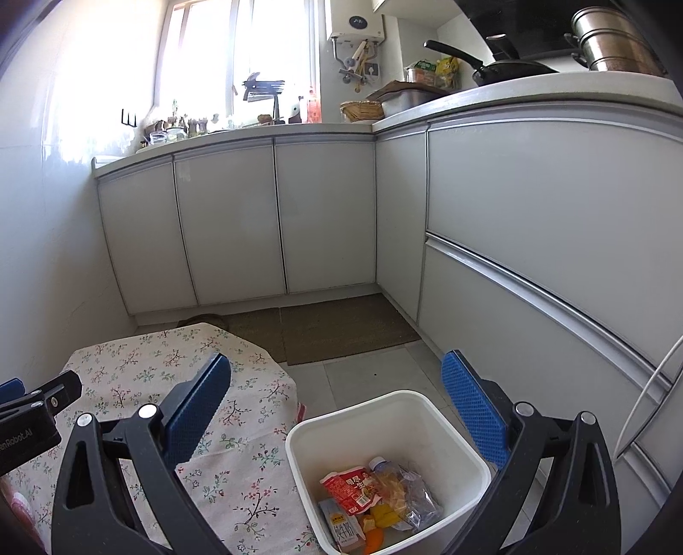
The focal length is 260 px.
<question>Say whether the white bin near <444, 427> is located less than 200mm from the camera that shot this. (yes/no)</question>
<answer>no</answer>
<question>distance from camera to point <233, 147>?</question>
<answer>Somewhere near 826mm.</answer>
<question>the depth at point <355, 162>?</question>
<answer>953mm from the camera.</answer>
<question>I want to know how far the brown mat near <333, 329> is from the camera.</question>
<answer>Close to 1002mm.</answer>
<question>how far the brown mat near <333, 329> from the white bin near <444, 427></question>
<answer>My estimate is 712mm.</answer>
